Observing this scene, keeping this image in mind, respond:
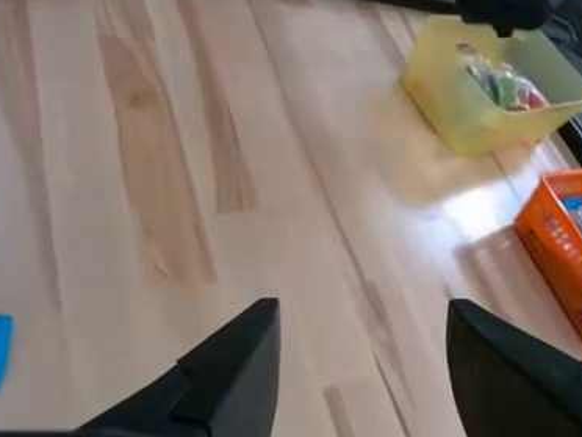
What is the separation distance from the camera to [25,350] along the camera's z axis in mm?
254

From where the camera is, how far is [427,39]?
1.551 feet

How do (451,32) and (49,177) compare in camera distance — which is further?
(451,32)

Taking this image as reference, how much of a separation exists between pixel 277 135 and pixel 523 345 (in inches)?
13.37

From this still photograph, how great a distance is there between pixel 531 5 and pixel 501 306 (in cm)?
21.8

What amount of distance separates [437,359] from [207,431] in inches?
12.07

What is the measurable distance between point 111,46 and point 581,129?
49.9cm

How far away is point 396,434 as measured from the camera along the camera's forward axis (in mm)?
294

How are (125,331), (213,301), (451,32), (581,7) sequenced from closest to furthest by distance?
(125,331) < (213,301) < (451,32) < (581,7)

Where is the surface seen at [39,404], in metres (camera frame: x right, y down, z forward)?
(-0.117, 0.087, 0.242)

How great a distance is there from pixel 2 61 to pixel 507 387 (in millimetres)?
377

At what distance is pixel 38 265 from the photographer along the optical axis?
28.1cm

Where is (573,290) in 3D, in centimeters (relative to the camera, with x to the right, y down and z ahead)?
(22.9, 5.8, 39.5)

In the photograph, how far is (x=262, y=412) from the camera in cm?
8.6

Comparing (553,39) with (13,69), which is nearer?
(13,69)

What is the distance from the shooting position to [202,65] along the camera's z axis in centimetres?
42.1

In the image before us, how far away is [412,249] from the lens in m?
0.386

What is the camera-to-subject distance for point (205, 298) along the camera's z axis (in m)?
0.304

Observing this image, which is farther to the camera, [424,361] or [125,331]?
[424,361]

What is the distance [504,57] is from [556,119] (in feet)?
0.382

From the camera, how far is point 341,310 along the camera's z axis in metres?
0.332

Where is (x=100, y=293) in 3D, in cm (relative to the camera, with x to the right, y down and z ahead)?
(-10.3, 4.1, 28.4)

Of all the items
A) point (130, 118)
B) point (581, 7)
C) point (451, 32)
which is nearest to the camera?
point (130, 118)
